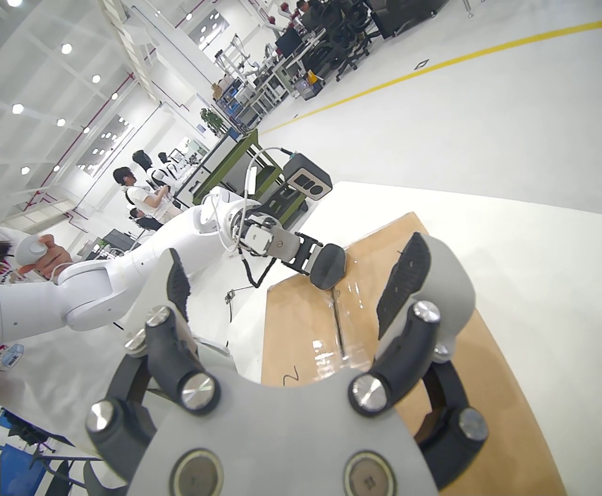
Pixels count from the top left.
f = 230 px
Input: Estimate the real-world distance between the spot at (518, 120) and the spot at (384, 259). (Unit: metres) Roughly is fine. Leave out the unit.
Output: 1.59
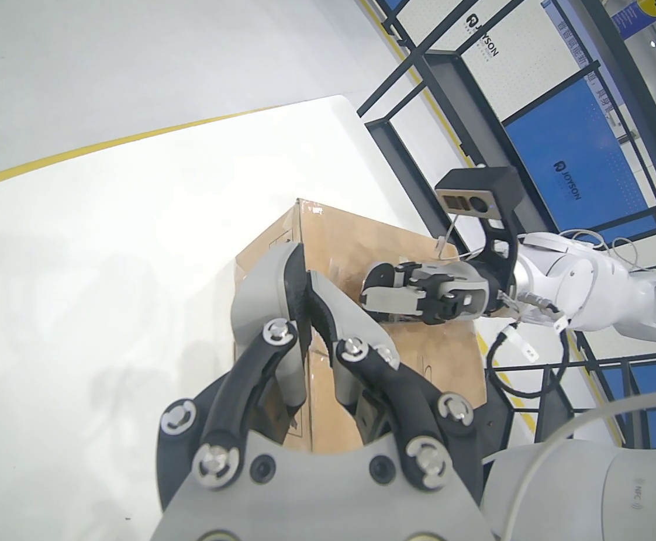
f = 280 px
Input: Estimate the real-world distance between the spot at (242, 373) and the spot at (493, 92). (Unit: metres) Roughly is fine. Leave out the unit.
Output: 3.23
